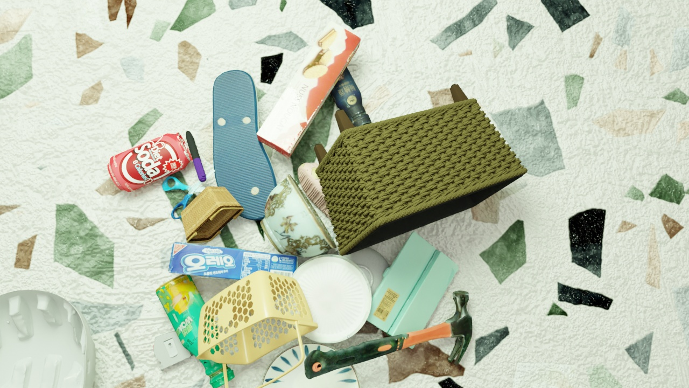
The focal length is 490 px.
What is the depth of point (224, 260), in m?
0.879
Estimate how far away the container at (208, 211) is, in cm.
92.6
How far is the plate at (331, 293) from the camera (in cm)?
89.0
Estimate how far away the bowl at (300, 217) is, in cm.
90.5
